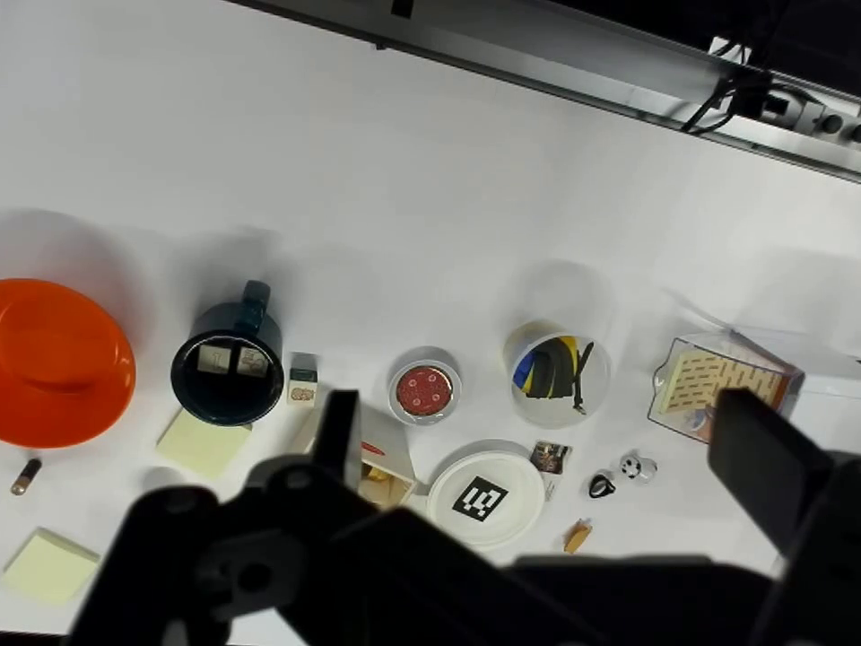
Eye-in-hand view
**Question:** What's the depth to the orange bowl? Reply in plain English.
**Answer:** Estimated at 668 mm.

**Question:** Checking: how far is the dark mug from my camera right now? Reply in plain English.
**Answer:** Around 664 mm.

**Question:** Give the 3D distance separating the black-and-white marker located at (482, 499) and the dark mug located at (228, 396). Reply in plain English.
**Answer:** It's about 357 mm.

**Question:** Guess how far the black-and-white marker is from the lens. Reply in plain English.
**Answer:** Its depth is about 837 mm.

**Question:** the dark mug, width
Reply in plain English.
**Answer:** Around 99 mm across.

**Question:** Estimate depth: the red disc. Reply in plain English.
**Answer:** 757 mm.

